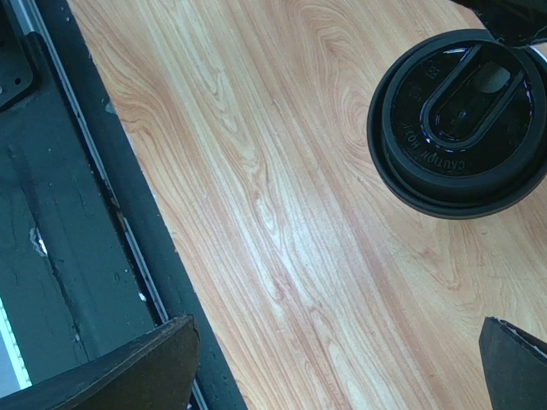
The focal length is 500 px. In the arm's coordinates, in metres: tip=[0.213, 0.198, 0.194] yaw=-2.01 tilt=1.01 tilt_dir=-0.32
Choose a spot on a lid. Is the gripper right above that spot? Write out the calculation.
Lid: pixel (465, 119)
Where the gripper would land: (395, 331)
Offset right in the image ≈ 0.043 m
Offset up in the image ≈ 0.093 m
Image right, in the arm's axes = (cos(yaw), sin(yaw)) = (cos(-2.01), sin(-2.01)) = (-0.425, -0.905)
Image up, in the arm's axes = (-sin(yaw), cos(yaw)) = (0.905, -0.425)
Move = offset right × image right + offset up × image up = 0.043 × (-0.425, -0.905) + 0.093 × (0.905, -0.425) = (0.066, -0.078) m
Target = tip + move = (0.213, 0.198) + (0.066, -0.078) = (0.279, 0.120) m
Distance to move = √(0.066² + (-0.078)²) = 0.102 m
Lined up (within 0.02 m)? 0.102 ≥ 0.02, so no
